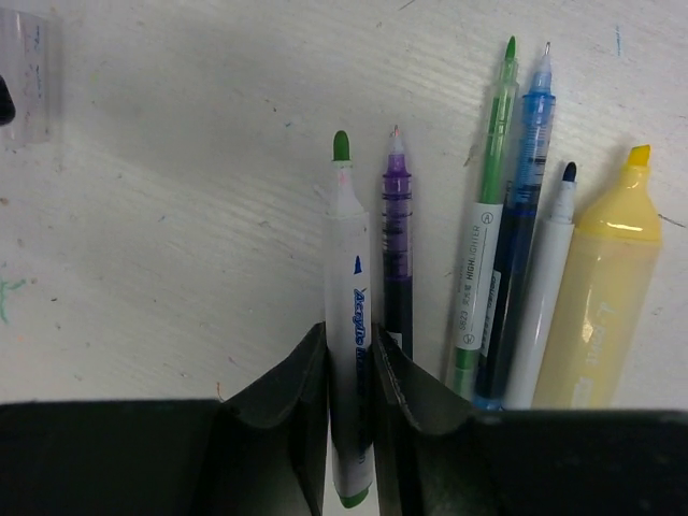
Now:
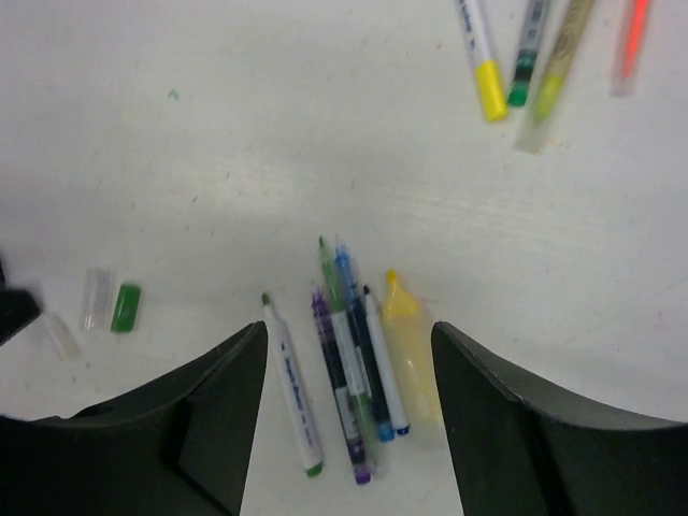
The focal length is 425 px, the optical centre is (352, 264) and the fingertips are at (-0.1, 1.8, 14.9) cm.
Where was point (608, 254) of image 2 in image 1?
out of view
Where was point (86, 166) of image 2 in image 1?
out of view
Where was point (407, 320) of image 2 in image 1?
[629, 251]
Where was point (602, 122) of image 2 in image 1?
out of view
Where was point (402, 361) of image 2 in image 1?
[576, 320]
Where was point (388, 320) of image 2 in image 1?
[587, 241]
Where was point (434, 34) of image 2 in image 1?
out of view
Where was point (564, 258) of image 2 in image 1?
out of view
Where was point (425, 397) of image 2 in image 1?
[591, 384]
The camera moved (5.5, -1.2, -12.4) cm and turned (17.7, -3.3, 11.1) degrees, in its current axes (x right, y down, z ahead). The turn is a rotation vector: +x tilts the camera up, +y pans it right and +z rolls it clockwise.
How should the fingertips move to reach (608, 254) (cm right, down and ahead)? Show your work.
Same point in image 1: out of view, so can't triangulate
Estimated depth ≈ 23.0 cm
Right of the camera ≈ 14.1 cm
Down from the camera ≈ -0.6 cm
Offset = (right, down, depth) - fingertips = (14.1, -0.6, 23.0) - (-0.1, 1.8, 14.9) = (14.2, -2.4, 8.1) cm
Between the fingers? no
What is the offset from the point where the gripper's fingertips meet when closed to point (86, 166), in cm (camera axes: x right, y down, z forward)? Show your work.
Same point in image 1: out of view, so can't triangulate
Estimated depth ≈ 27.9 cm
Right of the camera ≈ -17.7 cm
Down from the camera ≈ -6.6 cm
Offset = (right, down, depth) - fingertips = (-17.7, -6.6, 27.9) - (-0.1, 1.8, 14.9) = (-17.6, -8.4, 13.0) cm
Between the fingers? no
